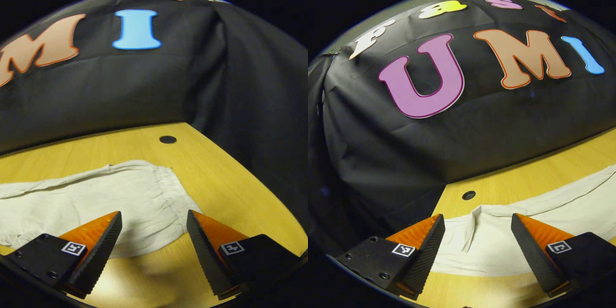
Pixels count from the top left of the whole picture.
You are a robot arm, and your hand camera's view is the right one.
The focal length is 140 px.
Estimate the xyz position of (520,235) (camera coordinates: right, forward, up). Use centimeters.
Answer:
(5.4, 10.0, -8.9)

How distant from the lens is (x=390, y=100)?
1.363 feet

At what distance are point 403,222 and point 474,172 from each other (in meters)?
0.498

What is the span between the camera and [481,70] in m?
0.351

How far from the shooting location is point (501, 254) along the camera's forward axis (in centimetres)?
18.6

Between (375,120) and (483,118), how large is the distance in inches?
15.78

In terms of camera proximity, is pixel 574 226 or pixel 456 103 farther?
pixel 456 103

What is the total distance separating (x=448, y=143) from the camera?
0.486 metres

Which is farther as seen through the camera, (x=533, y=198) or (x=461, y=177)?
(x=461, y=177)

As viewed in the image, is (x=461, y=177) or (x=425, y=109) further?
(x=461, y=177)

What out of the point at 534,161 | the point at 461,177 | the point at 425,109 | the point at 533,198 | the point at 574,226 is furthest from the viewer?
the point at 461,177

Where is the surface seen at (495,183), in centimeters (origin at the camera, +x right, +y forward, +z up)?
(12.4, 48.4, -12.4)

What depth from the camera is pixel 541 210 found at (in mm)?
243

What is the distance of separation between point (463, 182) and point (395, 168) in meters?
0.301

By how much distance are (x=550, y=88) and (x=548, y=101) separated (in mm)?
57

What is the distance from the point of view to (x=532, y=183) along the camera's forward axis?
382 millimetres

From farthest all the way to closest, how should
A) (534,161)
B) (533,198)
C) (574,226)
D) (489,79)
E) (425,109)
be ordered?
(534,161) > (425,109) > (489,79) > (533,198) > (574,226)

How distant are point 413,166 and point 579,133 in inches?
27.59

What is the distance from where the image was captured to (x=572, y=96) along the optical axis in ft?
1.132

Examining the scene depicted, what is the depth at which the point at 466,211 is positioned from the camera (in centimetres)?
39.2

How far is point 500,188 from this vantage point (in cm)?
44.0

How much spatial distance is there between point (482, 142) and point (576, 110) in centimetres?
40.7

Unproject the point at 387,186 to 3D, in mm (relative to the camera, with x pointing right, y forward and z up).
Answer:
(-339, 534, -162)
